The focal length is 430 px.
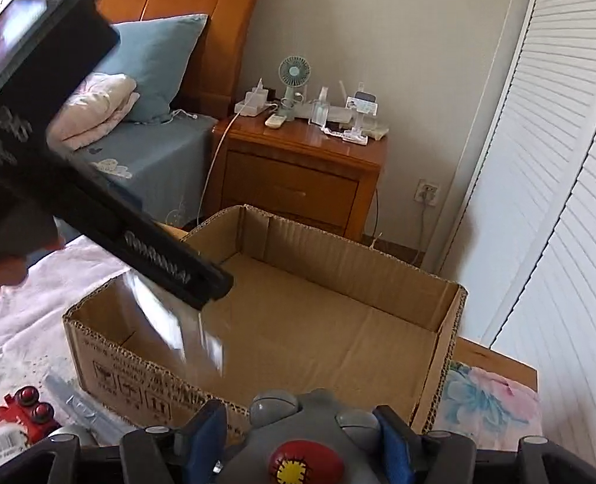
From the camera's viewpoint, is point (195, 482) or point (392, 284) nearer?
point (195, 482)

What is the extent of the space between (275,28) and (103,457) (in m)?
1.507

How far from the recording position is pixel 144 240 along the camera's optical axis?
6.52 inches

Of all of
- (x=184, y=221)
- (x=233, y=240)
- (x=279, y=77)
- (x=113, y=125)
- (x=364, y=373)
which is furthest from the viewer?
(x=279, y=77)

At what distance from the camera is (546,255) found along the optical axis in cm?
67.2

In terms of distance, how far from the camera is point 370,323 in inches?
16.90

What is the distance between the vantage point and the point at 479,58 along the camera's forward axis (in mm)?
1287

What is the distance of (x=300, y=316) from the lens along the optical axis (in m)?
0.418

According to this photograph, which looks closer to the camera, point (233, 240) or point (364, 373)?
point (364, 373)

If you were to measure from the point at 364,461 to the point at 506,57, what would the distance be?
147.1 cm

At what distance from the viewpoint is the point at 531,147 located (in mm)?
924

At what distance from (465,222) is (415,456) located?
4.630 feet

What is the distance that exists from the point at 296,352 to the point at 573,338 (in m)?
0.406

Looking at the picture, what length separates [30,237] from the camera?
155 mm

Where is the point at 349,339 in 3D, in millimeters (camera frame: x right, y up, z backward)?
(48, -91, -402)

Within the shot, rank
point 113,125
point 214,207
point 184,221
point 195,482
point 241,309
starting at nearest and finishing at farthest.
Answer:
point 195,482 → point 241,309 → point 113,125 → point 184,221 → point 214,207

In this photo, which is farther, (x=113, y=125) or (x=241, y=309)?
(x=113, y=125)

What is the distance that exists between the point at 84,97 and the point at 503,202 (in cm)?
110.4

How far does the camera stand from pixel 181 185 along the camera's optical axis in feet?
3.670

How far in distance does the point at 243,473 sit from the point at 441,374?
0.710ft

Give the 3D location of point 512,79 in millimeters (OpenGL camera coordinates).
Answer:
(666, 536, -1210)

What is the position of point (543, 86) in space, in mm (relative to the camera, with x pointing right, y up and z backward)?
(592, 404, -911)

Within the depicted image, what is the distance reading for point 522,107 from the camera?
106.8 cm
